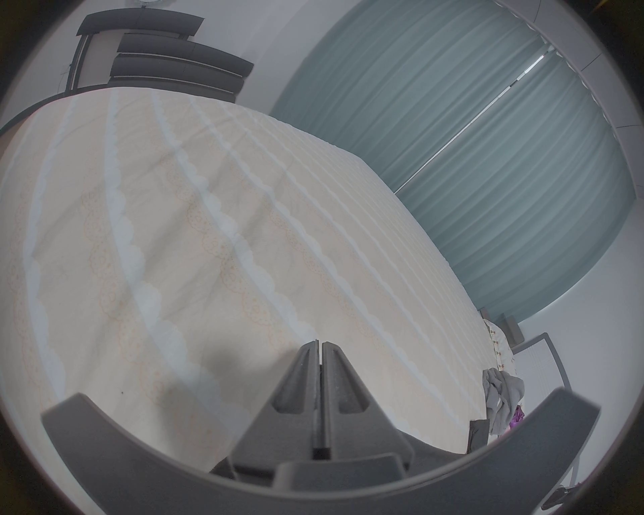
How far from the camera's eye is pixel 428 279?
42.3 cm

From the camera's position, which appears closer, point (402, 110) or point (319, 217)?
point (319, 217)

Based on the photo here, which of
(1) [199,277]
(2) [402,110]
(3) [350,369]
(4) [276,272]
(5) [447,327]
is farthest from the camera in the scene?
(2) [402,110]

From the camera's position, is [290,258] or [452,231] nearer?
[290,258]

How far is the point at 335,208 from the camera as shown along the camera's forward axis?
29.2 cm

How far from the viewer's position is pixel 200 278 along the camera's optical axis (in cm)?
10.1

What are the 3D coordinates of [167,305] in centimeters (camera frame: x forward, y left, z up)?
(7.9, 8.9, -2.8)

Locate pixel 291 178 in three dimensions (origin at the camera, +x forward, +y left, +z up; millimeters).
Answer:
(258, 46, 125)

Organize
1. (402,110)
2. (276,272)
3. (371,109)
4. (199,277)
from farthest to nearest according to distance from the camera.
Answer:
(371,109) > (402,110) > (276,272) > (199,277)

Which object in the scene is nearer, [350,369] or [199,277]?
[350,369]

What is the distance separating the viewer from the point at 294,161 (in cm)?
30.9

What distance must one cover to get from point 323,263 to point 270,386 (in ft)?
0.419

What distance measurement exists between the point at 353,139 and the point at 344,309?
1.579m

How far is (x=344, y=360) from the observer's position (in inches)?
2.95

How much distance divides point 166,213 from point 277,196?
0.422 ft

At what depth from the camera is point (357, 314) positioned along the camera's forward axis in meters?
0.176

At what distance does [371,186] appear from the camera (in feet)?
2.115

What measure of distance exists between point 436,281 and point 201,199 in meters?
0.601

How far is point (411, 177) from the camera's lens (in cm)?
119.7

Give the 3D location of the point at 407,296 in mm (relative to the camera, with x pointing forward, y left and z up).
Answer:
(277, -148, -66)

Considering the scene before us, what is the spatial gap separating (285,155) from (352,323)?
0.309 metres

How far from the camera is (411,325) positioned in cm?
23.2

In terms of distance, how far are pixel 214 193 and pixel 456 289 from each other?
0.960m
